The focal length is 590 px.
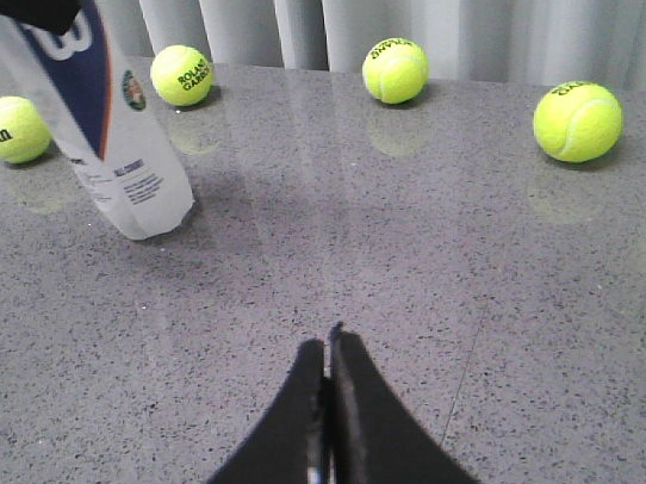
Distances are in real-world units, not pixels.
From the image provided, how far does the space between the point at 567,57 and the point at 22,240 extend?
56.0 cm

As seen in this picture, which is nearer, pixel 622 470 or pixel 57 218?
pixel 622 470

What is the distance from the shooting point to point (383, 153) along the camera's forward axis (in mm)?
555

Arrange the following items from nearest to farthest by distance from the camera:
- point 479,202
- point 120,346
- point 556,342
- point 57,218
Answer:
point 556,342
point 120,346
point 479,202
point 57,218

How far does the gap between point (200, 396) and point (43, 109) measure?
208mm

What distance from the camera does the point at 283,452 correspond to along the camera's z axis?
0.076 metres

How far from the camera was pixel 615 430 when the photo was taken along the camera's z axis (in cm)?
31.0

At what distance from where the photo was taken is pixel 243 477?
71 mm

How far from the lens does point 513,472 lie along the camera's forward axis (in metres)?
0.299

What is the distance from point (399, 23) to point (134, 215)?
40.1 cm

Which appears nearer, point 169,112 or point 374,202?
point 374,202

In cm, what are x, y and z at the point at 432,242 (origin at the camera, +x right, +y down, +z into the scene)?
(8.2, 0.0, 44.3)

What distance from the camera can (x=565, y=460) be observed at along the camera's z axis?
30.0cm

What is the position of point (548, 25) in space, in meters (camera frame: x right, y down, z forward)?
(0.237, -0.227, 0.614)

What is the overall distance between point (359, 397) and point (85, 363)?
1.118ft

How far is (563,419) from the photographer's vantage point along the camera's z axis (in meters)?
0.319

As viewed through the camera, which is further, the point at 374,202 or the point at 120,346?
the point at 374,202

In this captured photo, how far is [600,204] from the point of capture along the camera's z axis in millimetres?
458

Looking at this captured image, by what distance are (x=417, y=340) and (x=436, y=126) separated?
0.281 metres

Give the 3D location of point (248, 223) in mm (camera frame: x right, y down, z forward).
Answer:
(-62, -15, 487)

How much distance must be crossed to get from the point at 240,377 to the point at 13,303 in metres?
0.199

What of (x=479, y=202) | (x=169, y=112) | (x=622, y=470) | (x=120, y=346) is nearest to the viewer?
(x=622, y=470)

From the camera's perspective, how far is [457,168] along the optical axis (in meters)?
0.519
